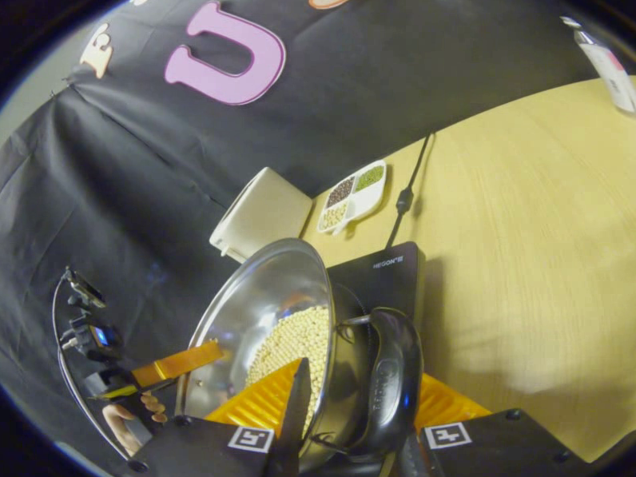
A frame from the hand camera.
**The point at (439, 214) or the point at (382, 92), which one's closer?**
the point at (439, 214)

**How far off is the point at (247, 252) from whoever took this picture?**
50.1 cm

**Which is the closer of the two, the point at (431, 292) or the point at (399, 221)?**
the point at (431, 292)

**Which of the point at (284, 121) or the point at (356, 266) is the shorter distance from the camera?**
the point at (356, 266)

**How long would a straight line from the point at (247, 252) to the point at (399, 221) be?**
31.4 cm

